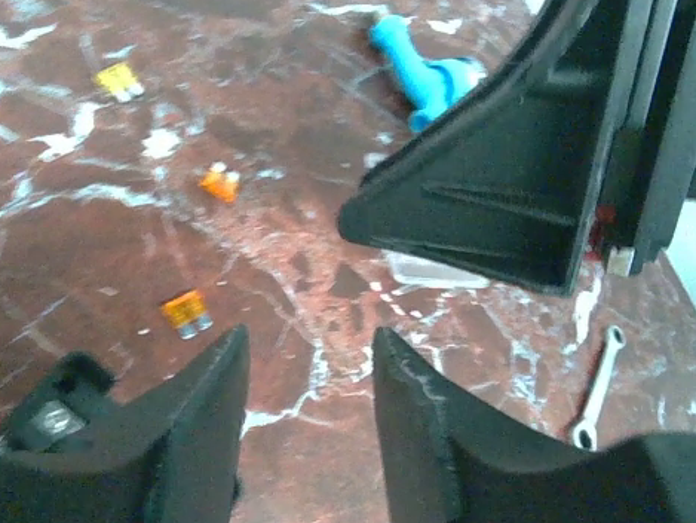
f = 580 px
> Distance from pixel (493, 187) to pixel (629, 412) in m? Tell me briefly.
About 0.356 metres, straight-line.
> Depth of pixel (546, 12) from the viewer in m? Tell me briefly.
It's about 0.198 metres away.
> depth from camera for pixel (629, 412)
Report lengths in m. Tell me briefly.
It's 0.462 metres away.
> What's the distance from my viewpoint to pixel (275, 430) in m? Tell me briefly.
Its depth is about 0.273 metres.
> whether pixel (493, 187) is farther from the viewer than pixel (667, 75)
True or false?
True
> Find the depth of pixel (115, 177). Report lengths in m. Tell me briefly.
0.273 metres or so.
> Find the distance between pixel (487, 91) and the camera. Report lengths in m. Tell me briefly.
Roughly 0.207 metres.
